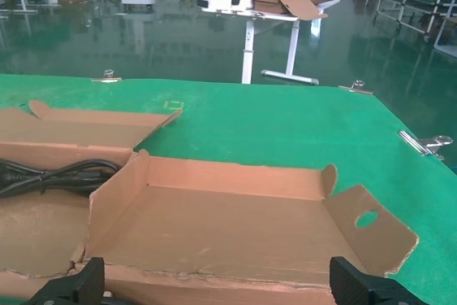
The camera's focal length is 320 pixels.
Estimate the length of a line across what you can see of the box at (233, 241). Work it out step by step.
Actual size ≈ 25.9 cm
Edge pixels: (89, 230), (408, 255)
Size in pixels = √((408 - 89)² + (255 - 230)²) = 320 px
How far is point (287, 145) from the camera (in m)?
0.516
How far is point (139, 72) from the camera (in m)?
2.812
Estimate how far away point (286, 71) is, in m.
2.584
